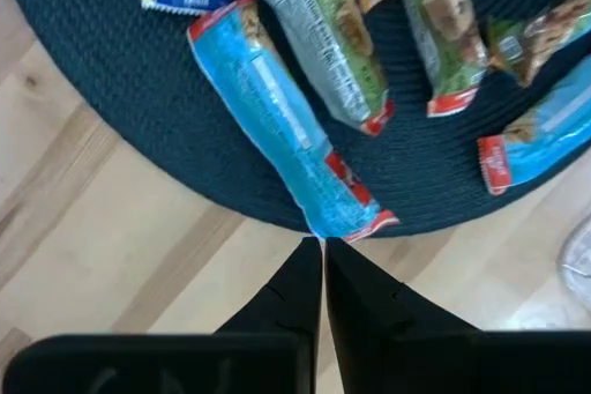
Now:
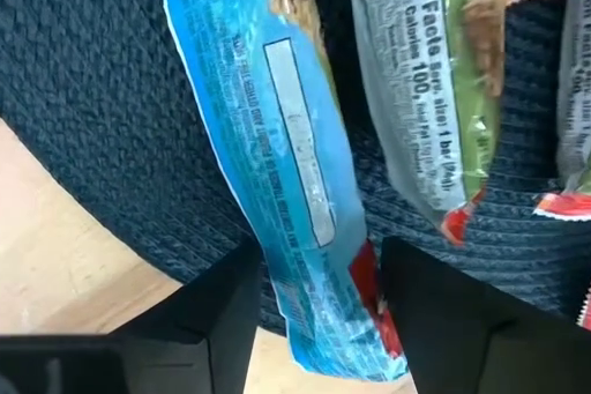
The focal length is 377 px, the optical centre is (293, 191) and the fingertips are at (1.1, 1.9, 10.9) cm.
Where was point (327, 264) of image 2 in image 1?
[311, 158]
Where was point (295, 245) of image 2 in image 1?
[293, 152]
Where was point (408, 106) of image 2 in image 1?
[327, 73]
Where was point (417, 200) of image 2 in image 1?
[348, 120]
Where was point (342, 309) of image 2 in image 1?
[326, 181]
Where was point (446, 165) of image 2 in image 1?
[354, 95]
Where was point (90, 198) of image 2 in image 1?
[180, 175]
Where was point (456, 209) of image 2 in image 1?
[368, 117]
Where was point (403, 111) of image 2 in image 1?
[326, 76]
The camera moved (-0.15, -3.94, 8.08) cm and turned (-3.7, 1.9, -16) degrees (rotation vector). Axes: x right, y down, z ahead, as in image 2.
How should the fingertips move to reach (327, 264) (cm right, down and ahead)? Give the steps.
Match in image 1: (311, 158)
Lens distortion: small
Corrected for the turn = (311, 158) rotated by (3.7, -1.9, 16) degrees = (311, 138)
Shift in y = 138 - 264 = -126 px
Pixels from centre = 138 - 191 = -53 px
Depth = (focal length * move down - pixels from centre * move ahead) / shift = (377 * (-3.94) - (-53) * 8.08) / (-126) = (-1485.38 - (-428.24)) / (-126) = -1057.14 / (-126) = 8.4 cm
Right of the camera = (x - centre x) * depth / focal length = (327 - 293) * 8.4 / 377 = 0.8 cm
Down from the camera = (y - centre y) * depth / focal length = (264 - 191) * 8.4 / 377 = 1.6 cm
From the fingertips = (right, down, depth) - fingertips = (0.8, 1.6, 8.4) - (1.1, 1.9, 10.9) = (-0.3, -0.3, -2.5) cm
Between the fingers? maybe
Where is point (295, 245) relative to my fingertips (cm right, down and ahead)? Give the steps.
Match in image 1: (293, 152)
Lens distortion: small
Corrected for the turn = (293, 152) rotated by (3.7, -1.9, 16) degrees = (295, 127)
Shift in y = 127 - 245 = -118 px
Pixels from centre = 127 - 191 = -64 px
Depth = (focal length * move down - pixels from centre * move ahead) / shift = (377 * (-3.94) - (-64) * 8.08) / (-118) = (-1485.38 - (-517.12)) / (-118) = -968.26 / (-118) = 8.2 cm
Right of the camera = (x - centre x) * depth / focal length = (295 - 293) * 8.2 / 377 = 0.0 cm
Down from the camera = (y - centre y) * depth / focal length = (245 - 191) * 8.2 / 377 = 1.2 cm
From the fingertips = (right, down, depth) - fingertips = (0.0, 1.2, 8.2) - (1.1, 1.9, 10.9) = (-1.1, -0.7, -2.7) cm
Between the fingers? maybe
